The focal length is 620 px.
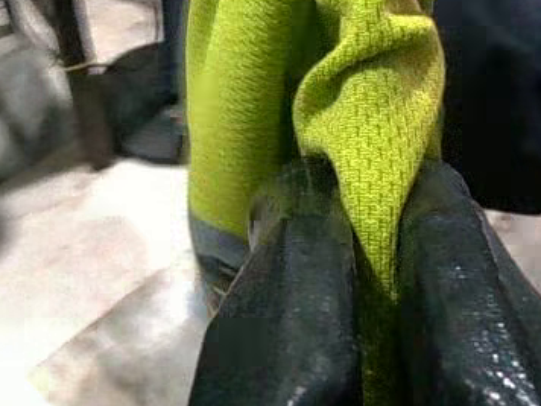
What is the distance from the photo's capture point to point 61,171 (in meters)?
1.021

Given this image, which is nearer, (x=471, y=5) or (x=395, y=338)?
(x=395, y=338)

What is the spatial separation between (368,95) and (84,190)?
97.4 centimetres

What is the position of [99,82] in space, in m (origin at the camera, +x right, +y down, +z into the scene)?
(-0.246, -0.174, 0.894)

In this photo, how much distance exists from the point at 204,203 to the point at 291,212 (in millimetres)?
40

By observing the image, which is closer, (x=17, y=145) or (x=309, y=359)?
(x=309, y=359)

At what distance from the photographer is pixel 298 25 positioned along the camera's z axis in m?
0.089

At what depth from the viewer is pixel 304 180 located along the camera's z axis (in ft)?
0.268

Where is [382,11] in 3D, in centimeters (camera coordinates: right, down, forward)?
(1.5, -2.5, 7.8)

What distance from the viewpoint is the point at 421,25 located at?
0.080 metres

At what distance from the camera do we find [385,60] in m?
0.080

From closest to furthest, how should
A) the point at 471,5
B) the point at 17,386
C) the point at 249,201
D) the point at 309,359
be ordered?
the point at 309,359, the point at 249,201, the point at 471,5, the point at 17,386

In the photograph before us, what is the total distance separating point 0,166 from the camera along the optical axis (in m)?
1.018

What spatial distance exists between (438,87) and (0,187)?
1.016 meters

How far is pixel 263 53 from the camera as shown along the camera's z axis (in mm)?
89

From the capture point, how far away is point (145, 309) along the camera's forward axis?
90.8cm

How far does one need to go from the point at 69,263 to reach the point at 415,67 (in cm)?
91.6

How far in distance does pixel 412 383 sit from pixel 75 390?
855 millimetres

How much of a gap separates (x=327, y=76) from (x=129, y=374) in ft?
2.749

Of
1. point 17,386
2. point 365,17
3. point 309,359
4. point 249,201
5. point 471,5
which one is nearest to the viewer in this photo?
point 309,359

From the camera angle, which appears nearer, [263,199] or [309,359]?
[309,359]

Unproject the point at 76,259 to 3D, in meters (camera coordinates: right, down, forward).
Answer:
(-0.284, 0.081, 0.941)

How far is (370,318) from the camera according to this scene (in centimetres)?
7.4
